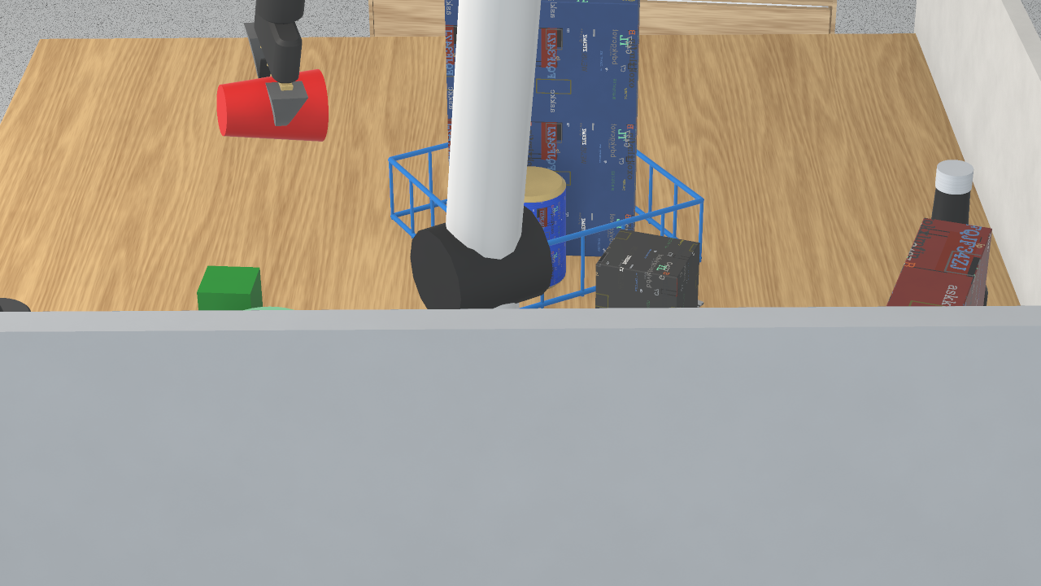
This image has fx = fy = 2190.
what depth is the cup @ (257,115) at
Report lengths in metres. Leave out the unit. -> 2.31
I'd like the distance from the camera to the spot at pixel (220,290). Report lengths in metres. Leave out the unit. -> 2.14
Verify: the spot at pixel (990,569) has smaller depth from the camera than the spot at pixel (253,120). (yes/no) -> yes
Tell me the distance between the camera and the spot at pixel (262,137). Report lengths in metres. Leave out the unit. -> 2.33
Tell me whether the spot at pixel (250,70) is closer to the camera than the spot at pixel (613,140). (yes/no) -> no
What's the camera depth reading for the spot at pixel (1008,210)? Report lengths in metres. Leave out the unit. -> 2.26
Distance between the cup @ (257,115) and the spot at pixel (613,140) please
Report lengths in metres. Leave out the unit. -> 0.38
